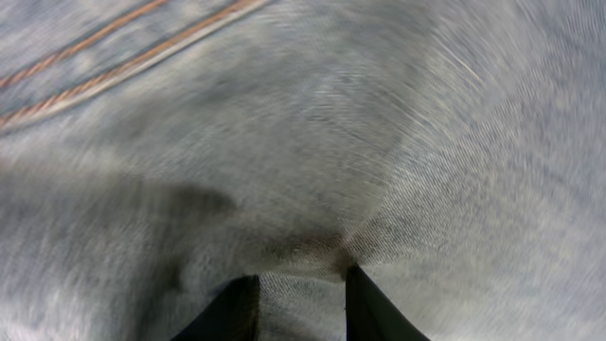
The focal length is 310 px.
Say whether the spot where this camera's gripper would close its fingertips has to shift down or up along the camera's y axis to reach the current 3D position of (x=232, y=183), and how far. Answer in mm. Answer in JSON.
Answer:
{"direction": "up", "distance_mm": 31}

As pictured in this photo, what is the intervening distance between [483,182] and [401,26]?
5.8 cm

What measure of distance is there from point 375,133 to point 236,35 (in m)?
0.043

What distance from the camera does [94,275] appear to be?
85 millimetres

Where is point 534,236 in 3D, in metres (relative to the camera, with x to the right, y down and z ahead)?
(0.088, 0.025, 0.116)

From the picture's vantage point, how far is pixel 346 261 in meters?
0.097

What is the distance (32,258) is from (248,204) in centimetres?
5.9

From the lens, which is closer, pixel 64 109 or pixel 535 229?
pixel 64 109

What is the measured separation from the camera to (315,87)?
0.252 ft

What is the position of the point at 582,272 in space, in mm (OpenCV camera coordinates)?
(120, 43, 131)

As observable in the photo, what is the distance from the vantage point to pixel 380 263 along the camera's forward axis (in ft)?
0.337

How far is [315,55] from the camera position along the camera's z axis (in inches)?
2.90

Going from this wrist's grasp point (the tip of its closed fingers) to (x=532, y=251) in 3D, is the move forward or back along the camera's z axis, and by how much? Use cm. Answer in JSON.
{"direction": "forward", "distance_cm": 2.3}

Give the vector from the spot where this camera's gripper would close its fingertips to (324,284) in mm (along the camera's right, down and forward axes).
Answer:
(8, 3, 3)

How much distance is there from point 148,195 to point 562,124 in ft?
0.415

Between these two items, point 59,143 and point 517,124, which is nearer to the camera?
point 59,143

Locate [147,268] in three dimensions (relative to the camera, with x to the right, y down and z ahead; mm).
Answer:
(-45, 28, 87)

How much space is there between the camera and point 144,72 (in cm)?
6.8

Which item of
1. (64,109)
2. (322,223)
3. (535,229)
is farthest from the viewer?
(535,229)

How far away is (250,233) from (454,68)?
7.2cm

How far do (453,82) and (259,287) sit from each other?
0.081 meters

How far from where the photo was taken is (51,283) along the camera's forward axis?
0.085 m

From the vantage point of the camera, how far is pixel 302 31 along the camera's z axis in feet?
0.232

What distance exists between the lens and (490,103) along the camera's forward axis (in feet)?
0.291

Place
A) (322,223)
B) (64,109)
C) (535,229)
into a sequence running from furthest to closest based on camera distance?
(535,229), (322,223), (64,109)

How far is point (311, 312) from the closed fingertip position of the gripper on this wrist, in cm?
1.5
